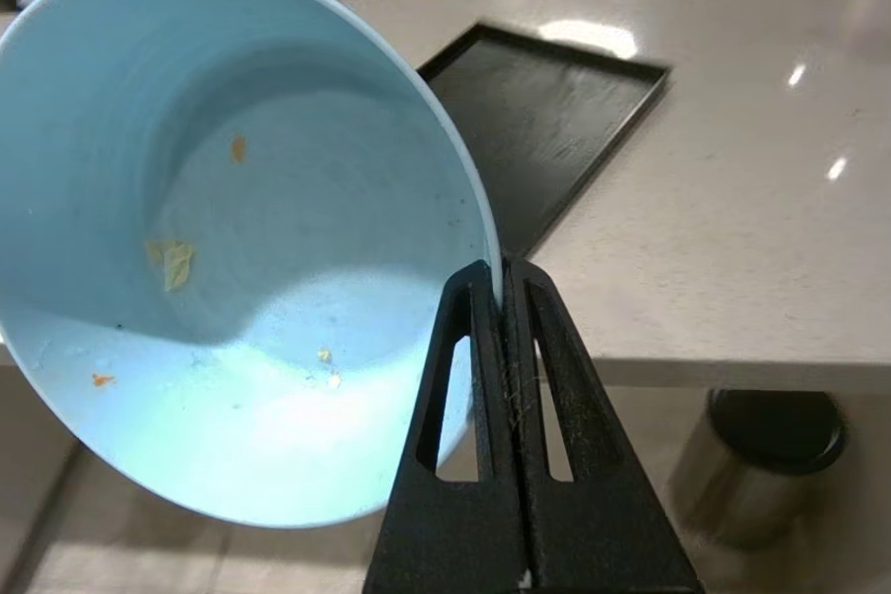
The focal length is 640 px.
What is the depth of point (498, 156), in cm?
61.6
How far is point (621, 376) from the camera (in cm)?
47.1
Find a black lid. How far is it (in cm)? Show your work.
Position in the image: (780, 428)
Edges: (715, 430), (845, 435)
Size in pixels = √((845 − 715)² + (435 − 430)²) = 130 px
Physical size ≈ 19.2 cm
Depth = focal length × physical size ÷ size in pixels = 640 × 19.2 ÷ 130 = 94.5 cm
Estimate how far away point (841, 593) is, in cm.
104.6
